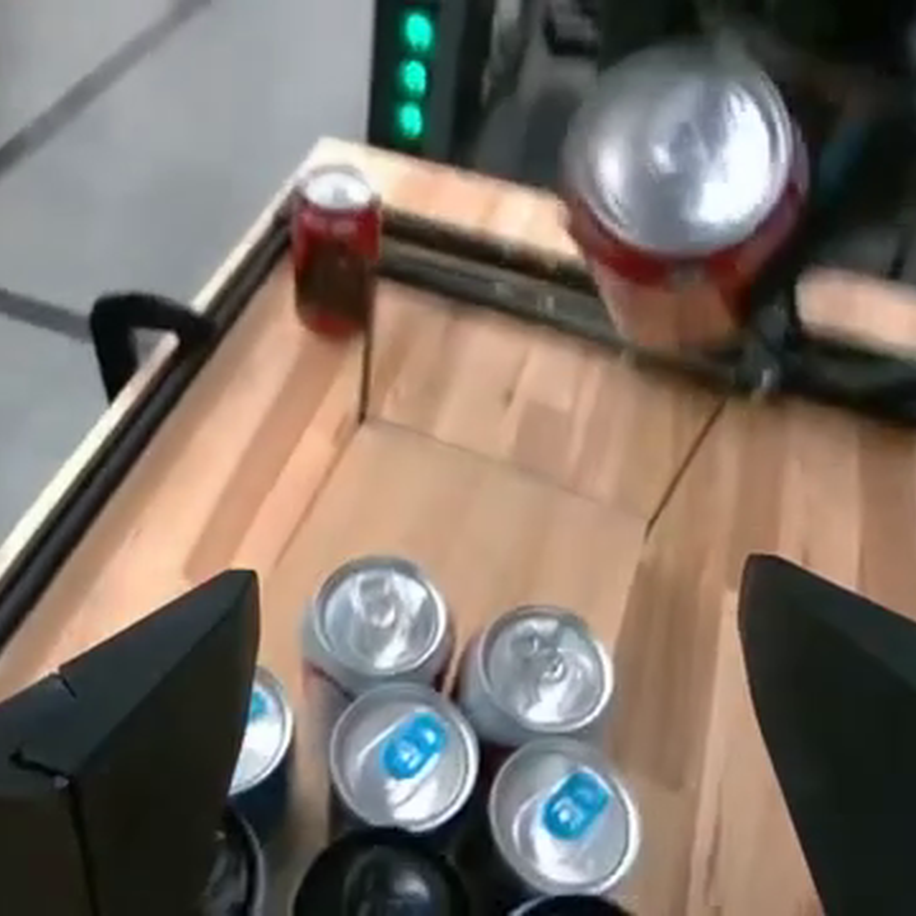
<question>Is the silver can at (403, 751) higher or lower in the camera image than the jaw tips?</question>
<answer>Lower.</answer>
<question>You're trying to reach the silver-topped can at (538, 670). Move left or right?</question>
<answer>right</answer>
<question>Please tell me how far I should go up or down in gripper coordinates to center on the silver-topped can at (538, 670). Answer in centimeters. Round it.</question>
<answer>down: 13</answer>
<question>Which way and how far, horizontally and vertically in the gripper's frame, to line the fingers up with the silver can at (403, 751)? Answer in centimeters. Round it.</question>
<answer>left: 1, then down: 14</answer>
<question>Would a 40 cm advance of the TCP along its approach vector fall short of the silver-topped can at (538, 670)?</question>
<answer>No.</answer>
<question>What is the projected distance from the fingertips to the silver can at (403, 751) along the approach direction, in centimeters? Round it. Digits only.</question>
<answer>14</answer>
